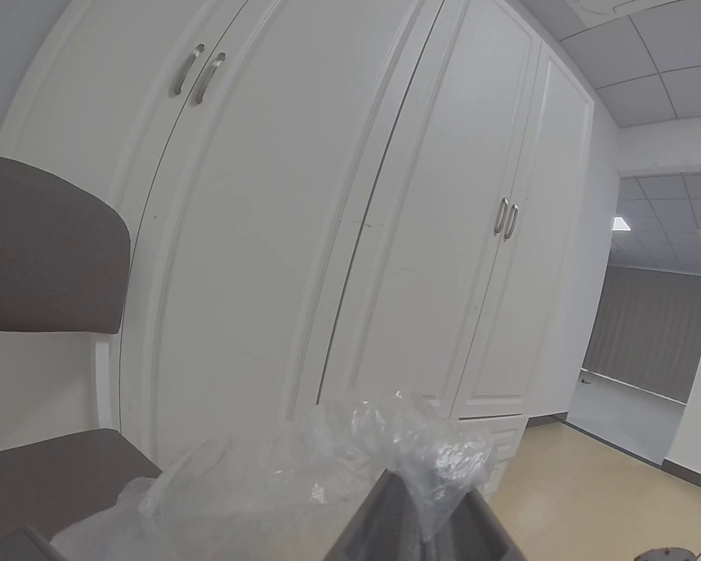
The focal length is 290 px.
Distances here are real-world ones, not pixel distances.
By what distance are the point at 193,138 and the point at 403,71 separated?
46.5cm

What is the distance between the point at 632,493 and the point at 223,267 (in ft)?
6.868

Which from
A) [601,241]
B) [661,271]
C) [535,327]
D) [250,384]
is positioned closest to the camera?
[250,384]

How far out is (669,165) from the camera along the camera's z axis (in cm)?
133.8

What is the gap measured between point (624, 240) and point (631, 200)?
1664mm

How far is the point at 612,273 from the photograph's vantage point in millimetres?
4773

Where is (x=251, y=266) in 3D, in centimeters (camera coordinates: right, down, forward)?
(-18.3, -2.6, 54.0)

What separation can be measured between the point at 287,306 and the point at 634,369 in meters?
7.079

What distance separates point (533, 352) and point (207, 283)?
3.174ft

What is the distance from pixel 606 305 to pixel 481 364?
20.547 ft

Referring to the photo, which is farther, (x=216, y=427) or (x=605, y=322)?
(x=605, y=322)

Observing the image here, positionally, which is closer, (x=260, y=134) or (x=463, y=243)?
(x=260, y=134)

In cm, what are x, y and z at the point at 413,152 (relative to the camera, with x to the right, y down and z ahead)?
(13.2, -29.1, 62.2)

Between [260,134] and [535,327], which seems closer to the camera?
[260,134]

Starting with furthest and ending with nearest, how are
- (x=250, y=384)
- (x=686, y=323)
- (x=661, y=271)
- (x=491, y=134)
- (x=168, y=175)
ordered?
(x=661, y=271), (x=686, y=323), (x=491, y=134), (x=250, y=384), (x=168, y=175)

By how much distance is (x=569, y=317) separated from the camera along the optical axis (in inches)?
69.65

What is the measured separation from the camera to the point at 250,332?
1.806 feet

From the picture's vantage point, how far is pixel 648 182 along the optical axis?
2.073 meters

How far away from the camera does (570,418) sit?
2.059 m

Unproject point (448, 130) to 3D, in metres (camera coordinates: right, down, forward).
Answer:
(0.223, -0.374, 0.644)

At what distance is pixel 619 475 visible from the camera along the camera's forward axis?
3.377ft

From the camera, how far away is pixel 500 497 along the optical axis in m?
0.941

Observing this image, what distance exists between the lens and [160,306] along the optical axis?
19.38 inches
